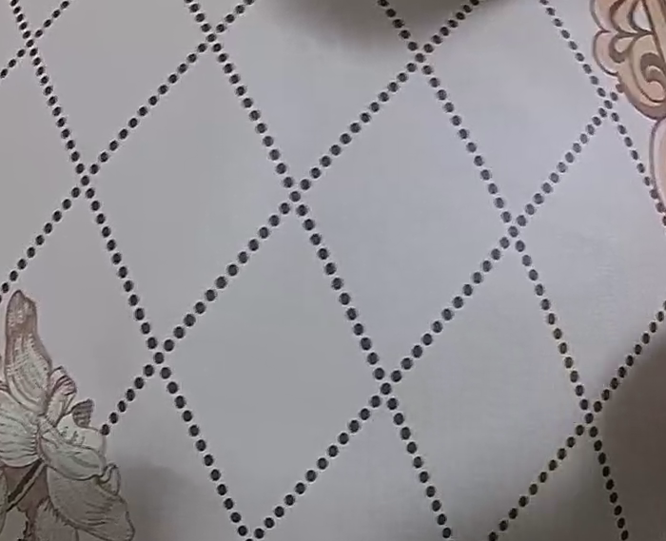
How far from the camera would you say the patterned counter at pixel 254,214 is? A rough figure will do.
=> Approximately 17cm.
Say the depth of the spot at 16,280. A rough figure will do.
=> About 17cm.
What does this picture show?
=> It shows a close view of a pale surface patterned with diamonds made of dark dots, with printed floral and scroll-like decorations near the edges and soft shadows across it.
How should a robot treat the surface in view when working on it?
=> Touch it lightly and avoid scraping or dragging hard things across it.
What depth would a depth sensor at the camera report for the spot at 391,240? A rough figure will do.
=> The depth is 17cm.
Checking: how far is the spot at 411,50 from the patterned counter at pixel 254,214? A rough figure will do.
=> They're about 8cm apart.
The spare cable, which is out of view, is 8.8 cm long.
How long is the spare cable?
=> 8.8 cm
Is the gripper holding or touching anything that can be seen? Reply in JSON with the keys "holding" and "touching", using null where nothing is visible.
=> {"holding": null, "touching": null}
